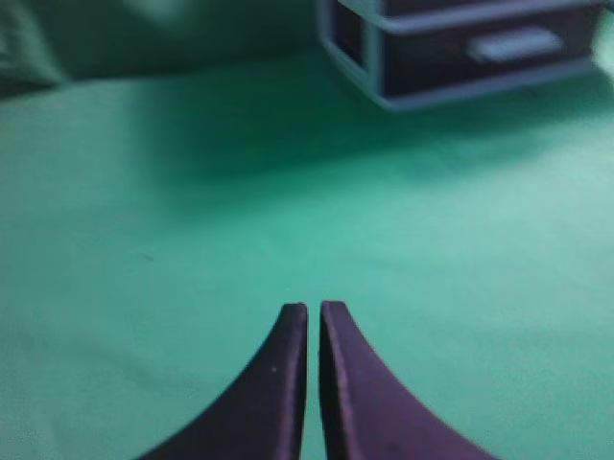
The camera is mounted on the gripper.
> From the camera, how far is pixel (385, 386)?
Maybe 8.5 cm.
> From the camera, how far is pixel (206, 379)?
Maybe 30.8 cm.
> From the camera, how far is pixel (607, 124)?
Maybe 53.7 cm.
